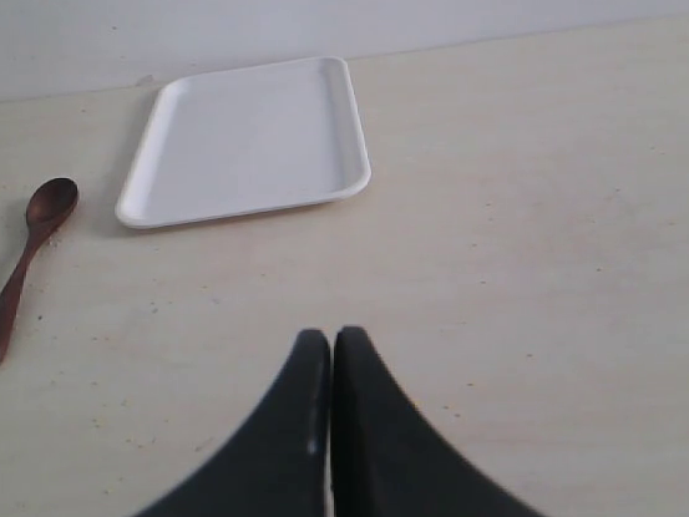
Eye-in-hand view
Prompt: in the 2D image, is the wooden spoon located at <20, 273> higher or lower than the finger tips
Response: higher

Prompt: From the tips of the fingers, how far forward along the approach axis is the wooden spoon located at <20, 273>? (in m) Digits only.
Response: 0.278

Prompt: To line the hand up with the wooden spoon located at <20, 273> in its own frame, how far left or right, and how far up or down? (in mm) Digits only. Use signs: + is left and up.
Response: +209, -116

